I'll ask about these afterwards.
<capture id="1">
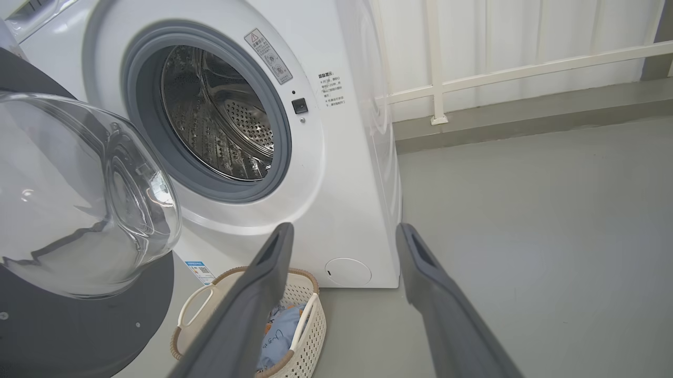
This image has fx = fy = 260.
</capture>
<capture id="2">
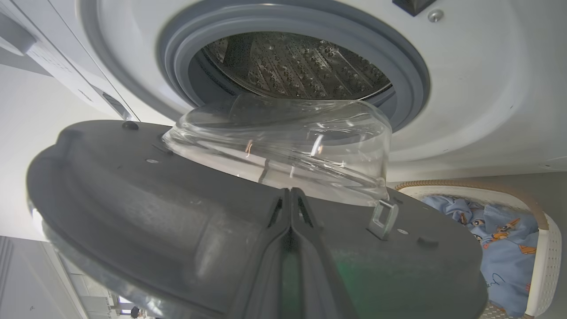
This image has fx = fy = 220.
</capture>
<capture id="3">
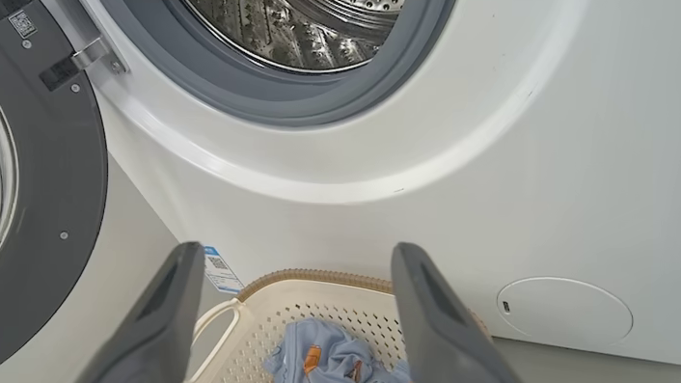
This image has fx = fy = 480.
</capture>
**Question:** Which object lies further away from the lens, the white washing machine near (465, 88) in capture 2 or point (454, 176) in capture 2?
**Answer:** point (454, 176) in capture 2

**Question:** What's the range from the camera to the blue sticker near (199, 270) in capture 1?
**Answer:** 0.706 metres

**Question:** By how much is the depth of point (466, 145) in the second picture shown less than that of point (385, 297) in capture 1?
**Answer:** 0.280 metres

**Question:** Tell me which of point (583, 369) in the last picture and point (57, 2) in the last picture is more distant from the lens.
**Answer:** point (583, 369) in the last picture

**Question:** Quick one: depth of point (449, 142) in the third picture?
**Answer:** 0.363 metres

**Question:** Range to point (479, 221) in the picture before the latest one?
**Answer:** 0.386 metres

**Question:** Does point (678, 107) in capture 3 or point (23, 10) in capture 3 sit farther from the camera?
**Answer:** point (23, 10) in capture 3

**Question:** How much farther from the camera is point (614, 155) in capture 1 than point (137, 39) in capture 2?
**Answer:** 0.577 metres

